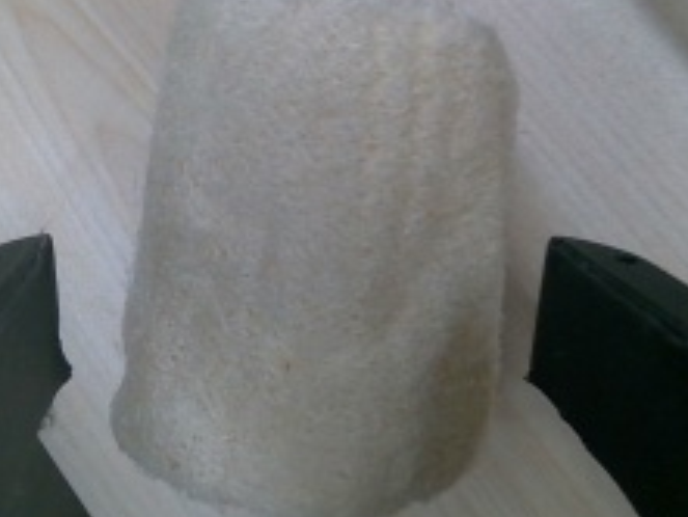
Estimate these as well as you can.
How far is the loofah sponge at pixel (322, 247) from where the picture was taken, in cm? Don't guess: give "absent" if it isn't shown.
9.6
